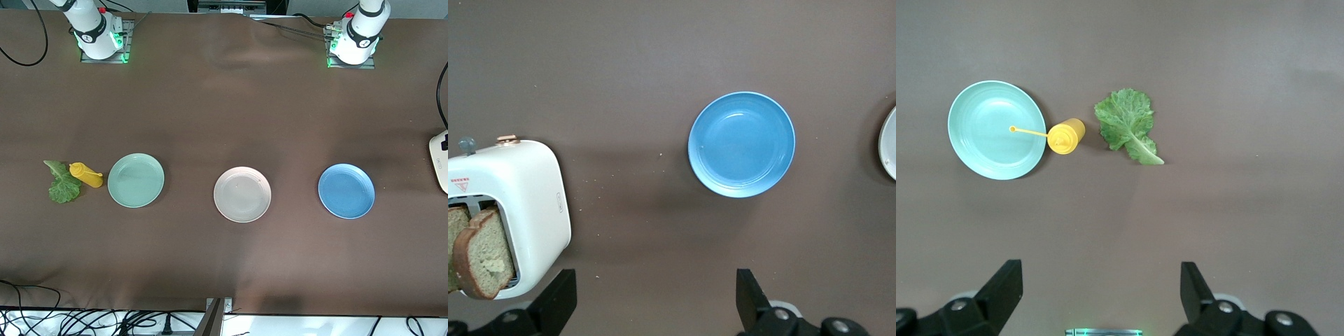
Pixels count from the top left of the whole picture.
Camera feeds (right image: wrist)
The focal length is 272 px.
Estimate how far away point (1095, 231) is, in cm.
61.8
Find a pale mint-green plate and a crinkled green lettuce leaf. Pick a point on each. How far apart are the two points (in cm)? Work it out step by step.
Pale mint-green plate: at (996, 129), depth ~ 55.9 cm
Crinkled green lettuce leaf: at (1127, 124), depth ~ 53.6 cm
Offset across the image ~ 27.1 cm
Depth offset = 55.9 - 53.6 = 2.3 cm
Total distance = sqrt(offset across the image**2 + depth offset**2) = sqrt(27.1**2 + 2.3**2) = 27.2 cm
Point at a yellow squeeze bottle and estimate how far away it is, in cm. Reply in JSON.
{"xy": [1065, 135], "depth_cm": 41.4}
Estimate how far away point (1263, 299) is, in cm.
65.6
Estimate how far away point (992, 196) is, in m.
0.600
